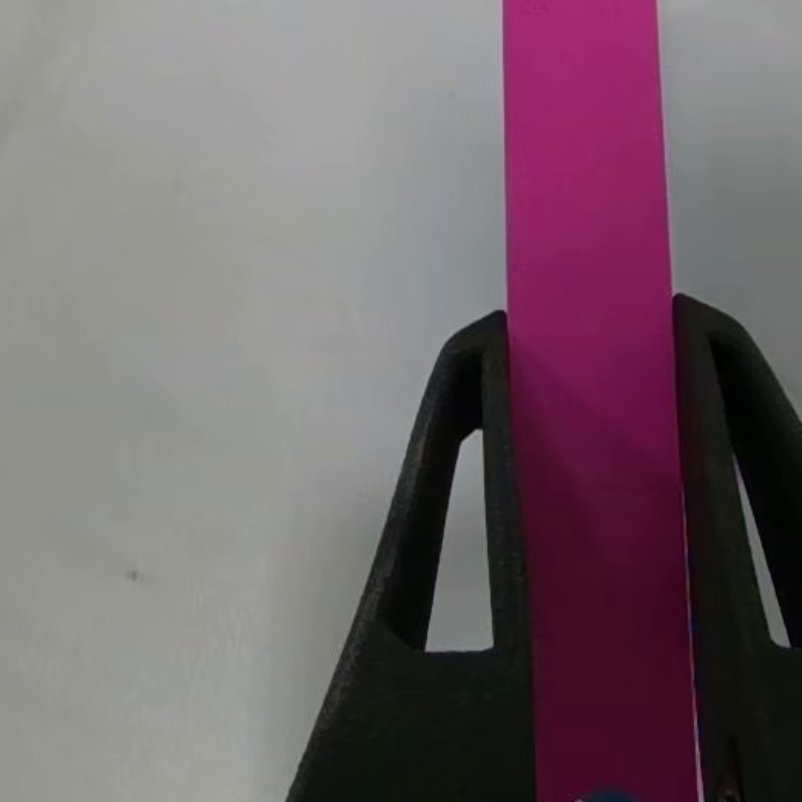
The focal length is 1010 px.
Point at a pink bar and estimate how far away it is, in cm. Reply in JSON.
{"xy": [589, 296], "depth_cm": 12.4}
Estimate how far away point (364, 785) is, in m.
0.08
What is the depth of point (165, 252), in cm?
16.3
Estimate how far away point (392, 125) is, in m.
0.17
